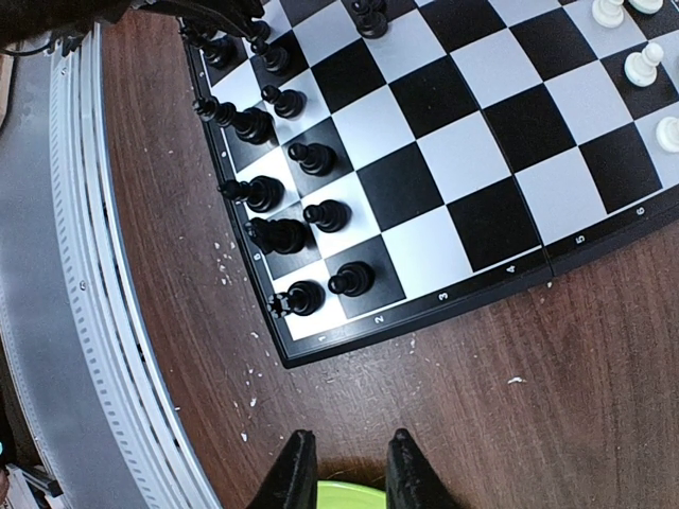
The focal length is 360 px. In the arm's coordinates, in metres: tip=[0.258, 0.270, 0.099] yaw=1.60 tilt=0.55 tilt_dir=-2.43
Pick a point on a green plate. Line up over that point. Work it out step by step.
Green plate: at (335, 495)
Spot straight below the gripper: (414, 359)
Error right in the picture: about -0.046 m
Error up in the picture: about -0.096 m
Picture right, in the arm's axes = (cos(yaw), sin(yaw)) = (cos(1.60), sin(1.60)) = (-0.029, 1.000)
Picture up, in the arm's axes = (-sin(yaw), cos(yaw)) = (-1.000, -0.029)
Move = error right * picture right + error up * picture up = -0.046 * (-0.029, 1.000) + (-0.096) * (-1.000, -0.029) = (0.097, -0.043) m
Goal = tip + move = (0.258, 0.270) + (0.097, -0.043) = (0.355, 0.227) m
Length of the move = sqrt(0.097^2 + (-0.043)^2) = 0.106 m
Lined up before moving (within 0.02 m)? 0.106 >= 0.02, so no
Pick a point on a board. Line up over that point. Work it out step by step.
Board: at (489, 129)
Spot straight below the gripper: (414, 359)
Error right in the picture: about 0.040 m
Error up in the picture: about 0.106 m
Picture right, in the arm's axes = (cos(yaw), sin(yaw)) = (cos(1.60), sin(1.60)) = (-0.029, 1.000)
Picture up, in the arm's axes = (-sin(yaw), cos(yaw)) = (-1.000, -0.029)
Move = error right * picture right + error up * picture up = 0.040 * (-0.029, 1.000) + 0.106 * (-1.000, -0.029) = (-0.107, 0.037) m
Goal = tip + move = (0.258, 0.270) + (-0.107, 0.037) = (0.151, 0.307) m
Length of the move = sqrt((-0.107)^2 + 0.037^2) = 0.113 m
Lined up before moving (within 0.02 m)? 0.113 >= 0.02, so no
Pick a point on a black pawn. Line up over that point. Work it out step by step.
Black pawn: at (354, 278)
Spot straight below the gripper: (414, 359)
Error right in the picture: about -0.022 m
Error up in the picture: about 0.044 m
Picture right, in the arm's axes = (cos(yaw), sin(yaw)) = (cos(1.60), sin(1.60)) = (-0.029, 1.000)
Picture up, in the arm's axes = (-sin(yaw), cos(yaw)) = (-1.000, -0.029)
Move = error right * picture right + error up * picture up = -0.022 * (-0.029, 1.000) + 0.044 * (-1.000, -0.029) = (-0.043, -0.023) m
Goal = tip + move = (0.258, 0.270) + (-0.043, -0.023) = (0.215, 0.247) m
Length of the move = sqrt((-0.043)^2 + (-0.023)^2) = 0.049 m
Lined up before moving (within 0.02 m)? 0.049 >= 0.02, so no
